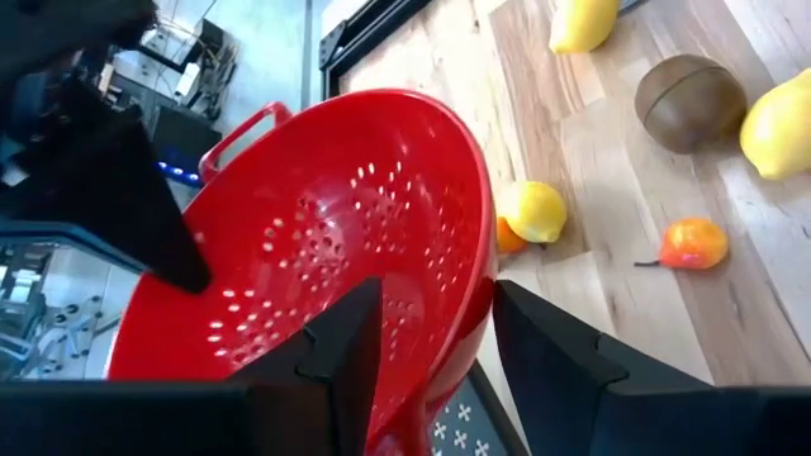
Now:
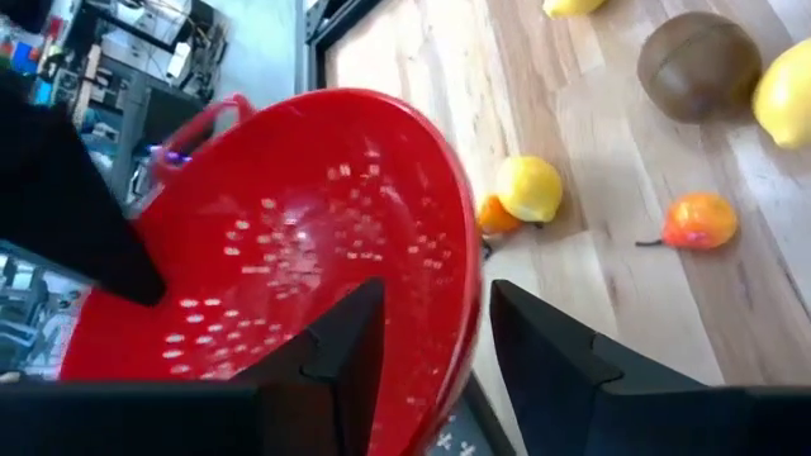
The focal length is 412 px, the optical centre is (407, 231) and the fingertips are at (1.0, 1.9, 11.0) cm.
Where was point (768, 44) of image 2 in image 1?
[752, 86]
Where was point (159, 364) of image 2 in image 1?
[202, 348]
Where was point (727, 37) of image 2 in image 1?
[716, 79]
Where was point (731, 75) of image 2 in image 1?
[720, 112]
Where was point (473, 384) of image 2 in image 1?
[485, 383]
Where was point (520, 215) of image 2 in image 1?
[526, 236]
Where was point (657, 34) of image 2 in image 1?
[652, 73]
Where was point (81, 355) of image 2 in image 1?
[132, 339]
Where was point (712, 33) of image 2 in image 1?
[703, 74]
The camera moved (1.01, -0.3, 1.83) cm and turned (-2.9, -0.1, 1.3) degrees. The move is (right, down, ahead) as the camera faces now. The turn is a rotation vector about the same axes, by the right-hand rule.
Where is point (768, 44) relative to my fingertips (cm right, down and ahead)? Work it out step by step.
Same point in image 1: (752, 86)
Lens distortion: small, but the shift is too small to rely on once the turn is undone
Depth by eye ~ 23.3 cm
Right of the camera ~ 20.7 cm
Down from the camera ~ -10.7 cm
From the fingertips = (right, down, depth) - fingertips = (20.7, -10.7, 23.3) - (1.0, 1.9, 11.0) = (19.7, -12.6, 12.3) cm
Would closing now pinch that exact spot? no
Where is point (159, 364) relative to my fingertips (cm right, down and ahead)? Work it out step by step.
Same point in image 1: (202, 348)
Lens distortion: small
Corrected for the turn = (202, 348) rotated by (2.9, 0.1, -1.3) degrees = (208, 330)
Disparity in x = 208 - 159 = 49 px
Pixels from centre = 208 - 407 = -199 px
Depth = (focal length * move right - pixels from centre * move ahead) / disparity = (412 * 1.01 - (-199) * 1.83) / 49 = (416.12 - (-364.17)) / 49 = 780.29 / 49 = 15.9 cm
Right of the camera = (x - centre x) * depth / focal length = (159 - 407) * 15.9 / 412 = -9.6 cm
Down from the camera = (y - centre y) * depth / focal length = (364 - 231) * 15.9 / 412 = 5.1 cm
From the fingertips = (right, down, depth) - fingertips = (-9.6, 5.1, 15.9) - (1.0, 1.9, 11.0) = (-10.6, 3.2, 4.9) cm
Would closing now pinch that exact spot? no
